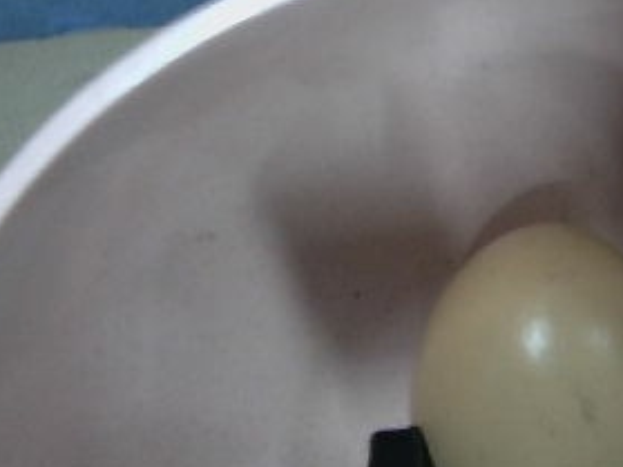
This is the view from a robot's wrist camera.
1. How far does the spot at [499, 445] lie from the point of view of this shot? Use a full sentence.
The depth of the spot at [499, 445] is 14.8 centimeters.
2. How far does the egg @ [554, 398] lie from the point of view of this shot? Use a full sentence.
The depth of the egg @ [554, 398] is 14.5 centimeters.
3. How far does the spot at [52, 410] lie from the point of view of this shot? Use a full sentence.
The depth of the spot at [52, 410] is 14.6 centimeters.
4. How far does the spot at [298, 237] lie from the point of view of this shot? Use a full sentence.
The depth of the spot at [298, 237] is 16.9 centimeters.
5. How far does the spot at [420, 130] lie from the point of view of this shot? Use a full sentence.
The depth of the spot at [420, 130] is 16.0 centimeters.
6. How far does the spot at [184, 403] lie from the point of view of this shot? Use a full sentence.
The depth of the spot at [184, 403] is 17.1 centimeters.
